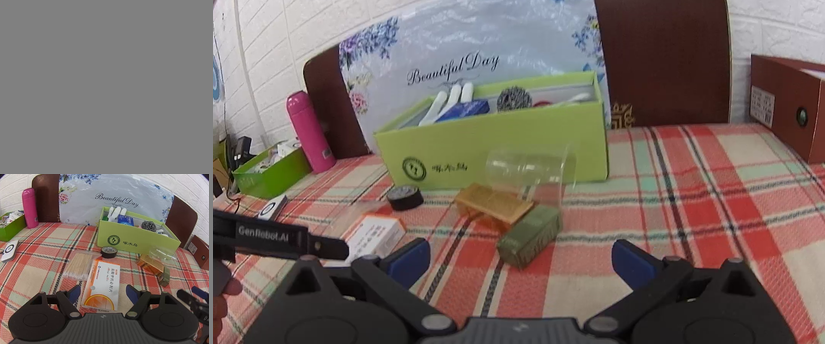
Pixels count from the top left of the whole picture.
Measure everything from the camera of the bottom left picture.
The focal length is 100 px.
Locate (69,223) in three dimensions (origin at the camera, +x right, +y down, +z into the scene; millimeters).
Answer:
(-155, -182, 404)

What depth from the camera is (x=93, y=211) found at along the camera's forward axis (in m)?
0.362

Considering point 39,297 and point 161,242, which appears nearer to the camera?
point 39,297

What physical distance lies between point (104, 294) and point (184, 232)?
20.61 inches

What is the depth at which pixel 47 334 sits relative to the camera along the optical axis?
0.036 metres

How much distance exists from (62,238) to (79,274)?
166 millimetres

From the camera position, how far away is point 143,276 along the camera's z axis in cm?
24.1

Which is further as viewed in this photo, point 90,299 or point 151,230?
point 151,230

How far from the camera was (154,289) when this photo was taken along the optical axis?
0.710 ft

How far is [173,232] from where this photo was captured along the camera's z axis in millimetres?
383

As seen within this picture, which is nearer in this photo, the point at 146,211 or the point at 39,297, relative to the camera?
the point at 39,297

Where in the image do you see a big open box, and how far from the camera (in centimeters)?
[137,239], 26.1 centimeters

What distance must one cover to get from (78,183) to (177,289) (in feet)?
1.657

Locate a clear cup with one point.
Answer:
[162,253]

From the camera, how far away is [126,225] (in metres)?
0.233

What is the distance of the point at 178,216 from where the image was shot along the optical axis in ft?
1.043

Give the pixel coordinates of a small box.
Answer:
(150, 265)

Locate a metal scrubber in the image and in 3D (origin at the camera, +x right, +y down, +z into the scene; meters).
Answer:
(149, 226), at (0.154, -0.121, 0.283)

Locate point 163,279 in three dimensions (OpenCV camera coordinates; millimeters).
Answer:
(159, 44, 218)

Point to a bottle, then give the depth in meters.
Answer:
[30, 208], 0.282 meters

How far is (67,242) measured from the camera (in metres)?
0.287

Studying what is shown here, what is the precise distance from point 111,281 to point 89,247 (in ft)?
0.446

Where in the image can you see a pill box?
[102, 285]
